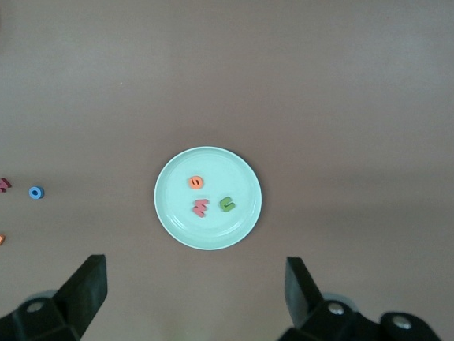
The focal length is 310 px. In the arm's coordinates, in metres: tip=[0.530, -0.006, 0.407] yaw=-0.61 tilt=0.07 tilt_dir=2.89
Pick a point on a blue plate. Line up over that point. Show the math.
Blue plate: at (221, 226)
Going straight down, the gripper lands at: (225, 155)
Gap right in the image: about -0.011 m
Gap up in the image: about -0.140 m
Image right, in the arm's axes = (cos(yaw), sin(yaw)) = (cos(-0.61), sin(-0.61)) = (0.820, -0.573)
Image up, in the arm's axes = (-sin(yaw), cos(yaw)) = (0.573, 0.820)
Move = gap right * image right + gap up * image up = -0.011 * (0.820, -0.573) + (-0.140) * (0.573, 0.820) = (-0.089, -0.108) m
Goal = tip + move = (0.530, -0.006) + (-0.089, -0.108) = (0.441, -0.114) m
Length of the move = sqrt((-0.089)^2 + (-0.108)^2) = 0.140 m
Already lined up (within 0.02 m)? 0.140 >= 0.02, so no
